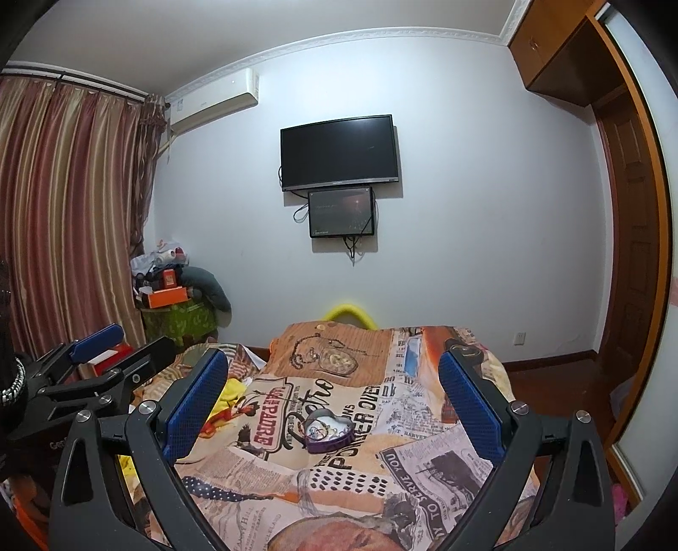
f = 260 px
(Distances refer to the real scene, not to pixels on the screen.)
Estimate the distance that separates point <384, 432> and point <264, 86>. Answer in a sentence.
I get 2.19m.
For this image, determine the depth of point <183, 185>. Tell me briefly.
Around 1.86m.
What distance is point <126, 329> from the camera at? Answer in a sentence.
It's roughly 1.48m from the lens.
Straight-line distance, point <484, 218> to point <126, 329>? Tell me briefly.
Straight line: 2.58m.
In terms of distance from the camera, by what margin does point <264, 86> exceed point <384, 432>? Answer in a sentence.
My estimate is 1.12m.
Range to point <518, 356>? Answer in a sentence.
Point <518, 356> sits about 1.47m away.
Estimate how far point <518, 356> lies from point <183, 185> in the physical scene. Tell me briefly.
2.95m or so.
